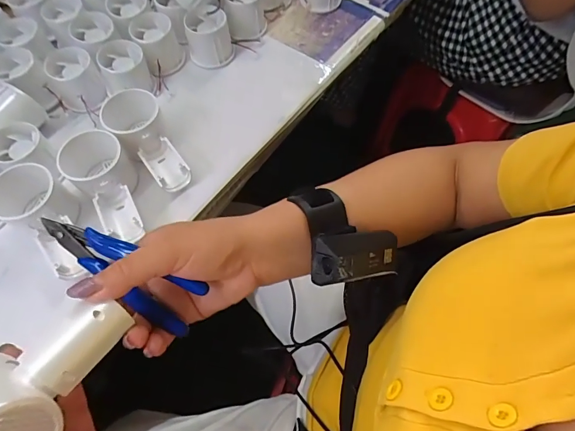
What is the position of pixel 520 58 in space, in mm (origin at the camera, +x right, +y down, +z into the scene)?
(430, -290, 692)

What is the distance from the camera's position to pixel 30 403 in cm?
18.6

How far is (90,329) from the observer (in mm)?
216

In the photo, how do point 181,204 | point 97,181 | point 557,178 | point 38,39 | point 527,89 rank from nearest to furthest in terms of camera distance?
point 557,178 → point 97,181 → point 181,204 → point 38,39 → point 527,89

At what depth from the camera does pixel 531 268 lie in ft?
0.665

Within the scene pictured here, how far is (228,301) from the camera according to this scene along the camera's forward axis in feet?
0.896

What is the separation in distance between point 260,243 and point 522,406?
168 mm

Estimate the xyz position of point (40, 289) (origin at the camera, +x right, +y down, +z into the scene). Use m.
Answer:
(-0.234, 0.070, 0.354)

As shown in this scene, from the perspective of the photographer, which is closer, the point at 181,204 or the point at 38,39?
the point at 181,204

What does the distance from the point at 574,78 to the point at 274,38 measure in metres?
0.548

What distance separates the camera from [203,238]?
0.244m

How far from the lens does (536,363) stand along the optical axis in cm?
17.9

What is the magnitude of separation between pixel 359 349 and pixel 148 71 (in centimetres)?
39.6

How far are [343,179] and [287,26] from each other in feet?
0.990

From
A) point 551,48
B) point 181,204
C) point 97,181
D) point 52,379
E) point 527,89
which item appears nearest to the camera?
point 52,379

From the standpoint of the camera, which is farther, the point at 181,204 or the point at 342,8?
the point at 342,8

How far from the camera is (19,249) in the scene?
0.366 metres

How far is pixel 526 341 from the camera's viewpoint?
188 mm

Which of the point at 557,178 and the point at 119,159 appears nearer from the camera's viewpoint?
the point at 557,178

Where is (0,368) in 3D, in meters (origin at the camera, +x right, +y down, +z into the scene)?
(-0.160, 0.085, 0.209)

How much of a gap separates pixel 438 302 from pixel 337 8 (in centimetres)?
45.0

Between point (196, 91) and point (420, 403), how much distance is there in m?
0.418

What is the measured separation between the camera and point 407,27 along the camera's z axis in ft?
2.594
